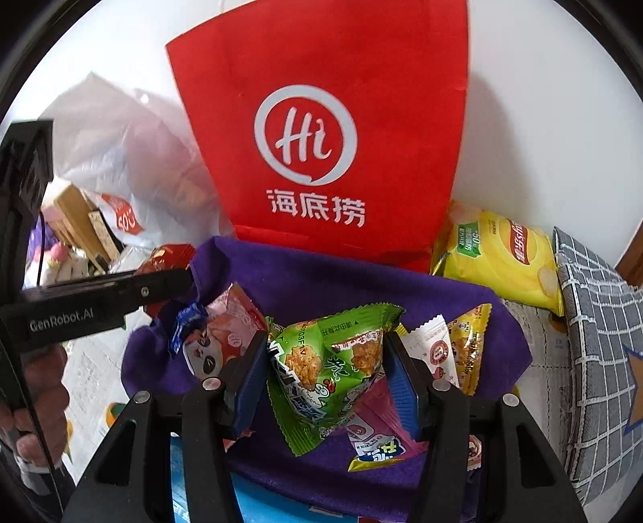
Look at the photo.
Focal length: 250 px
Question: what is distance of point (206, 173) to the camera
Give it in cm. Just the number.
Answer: 26.9

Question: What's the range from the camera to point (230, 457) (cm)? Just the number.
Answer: 13.7

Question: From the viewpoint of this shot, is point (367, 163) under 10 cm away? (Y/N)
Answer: N

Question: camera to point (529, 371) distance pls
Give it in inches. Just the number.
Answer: 6.7

